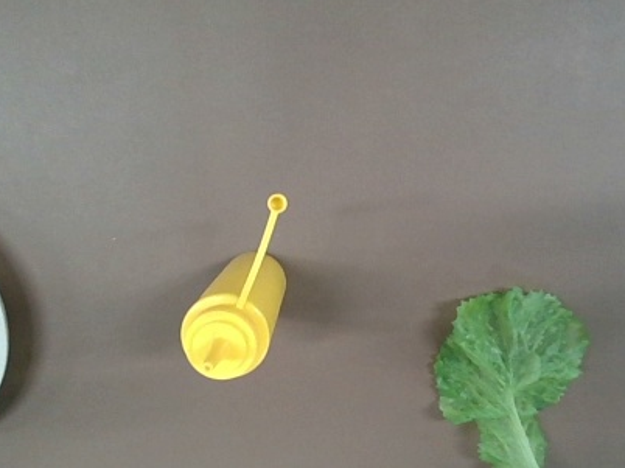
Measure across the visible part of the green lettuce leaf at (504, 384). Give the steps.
True span: about 13.6 cm
Endpoints: (490, 463), (522, 292)
Span in pixels = sqrt((522 - 490)^2 + (463 - 292)^2) = 174 px
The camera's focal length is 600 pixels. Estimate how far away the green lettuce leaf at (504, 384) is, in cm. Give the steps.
Distance from the camera = focal length * true span / span in pixels = 600 * 13.6 / 174 = 46.9 cm
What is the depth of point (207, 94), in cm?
43.0
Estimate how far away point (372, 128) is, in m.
0.436
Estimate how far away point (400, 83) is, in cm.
43.0
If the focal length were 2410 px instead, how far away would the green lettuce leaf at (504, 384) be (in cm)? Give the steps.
Distance from the camera = focal length * true span / span in pixels = 2410 * 13.6 / 174 = 188.4 cm
